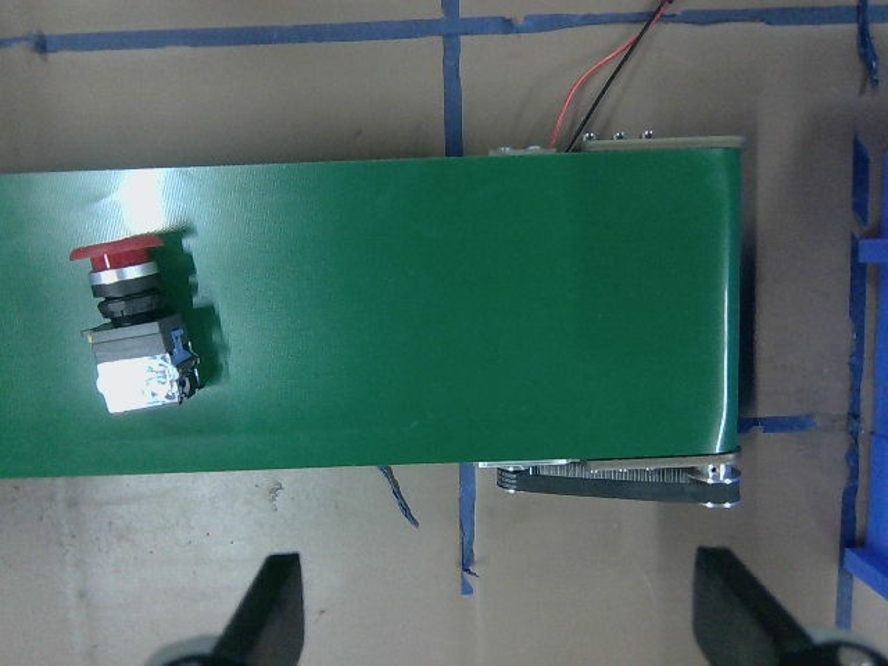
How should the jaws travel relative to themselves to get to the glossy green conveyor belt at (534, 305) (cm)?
right: 3.1 / up: 5.3 / forward: 16.4
